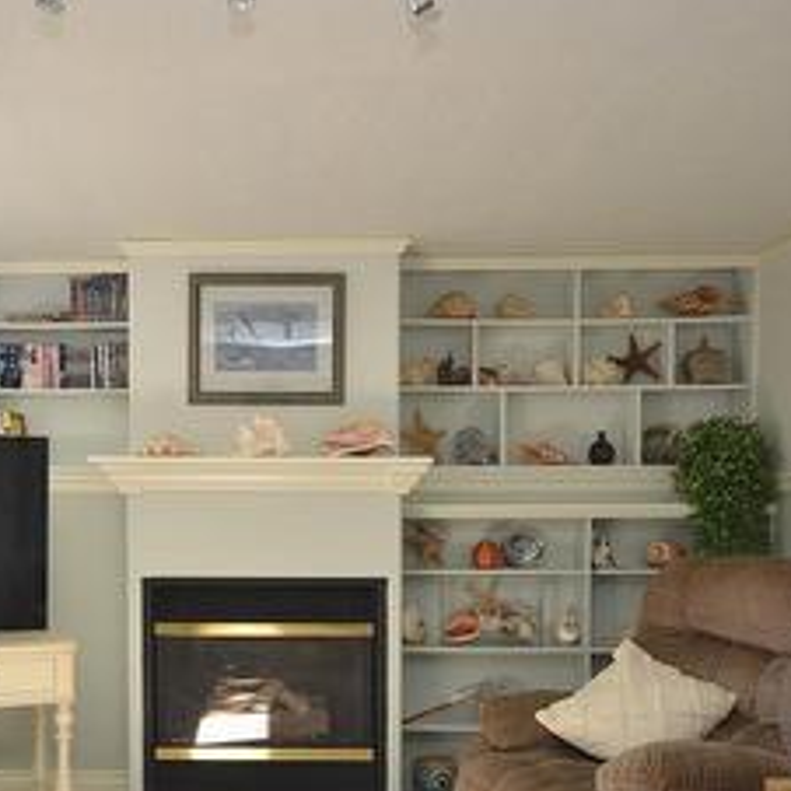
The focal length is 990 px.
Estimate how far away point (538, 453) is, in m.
4.145
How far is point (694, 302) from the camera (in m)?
4.059
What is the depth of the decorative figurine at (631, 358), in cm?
411.3
